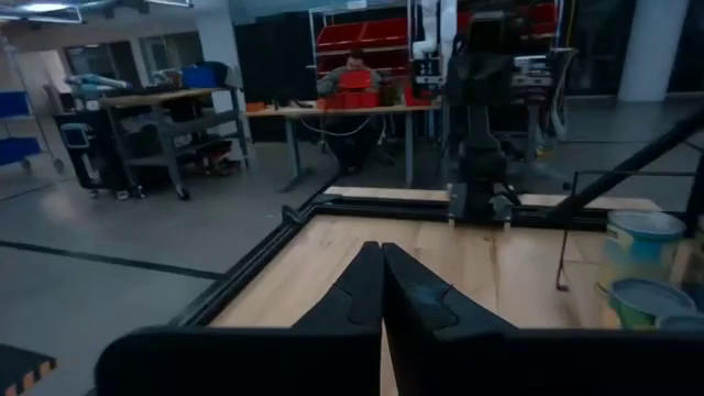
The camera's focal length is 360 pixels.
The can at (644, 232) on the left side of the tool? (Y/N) N.
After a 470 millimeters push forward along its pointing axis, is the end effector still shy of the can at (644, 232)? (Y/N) N.
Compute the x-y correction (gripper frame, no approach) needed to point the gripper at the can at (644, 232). Right: 299 millimeters and down: 104 millimeters.
